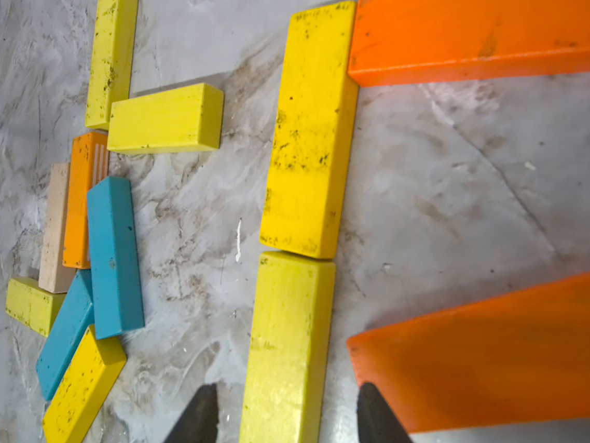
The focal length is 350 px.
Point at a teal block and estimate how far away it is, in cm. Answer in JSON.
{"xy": [109, 197], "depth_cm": 21.4}
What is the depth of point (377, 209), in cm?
12.9
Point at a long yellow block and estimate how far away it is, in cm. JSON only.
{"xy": [292, 305], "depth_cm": 13.0}
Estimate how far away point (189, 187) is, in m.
0.194
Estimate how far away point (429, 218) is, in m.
0.119
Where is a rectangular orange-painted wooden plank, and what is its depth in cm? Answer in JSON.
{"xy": [88, 158], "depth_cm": 23.7}
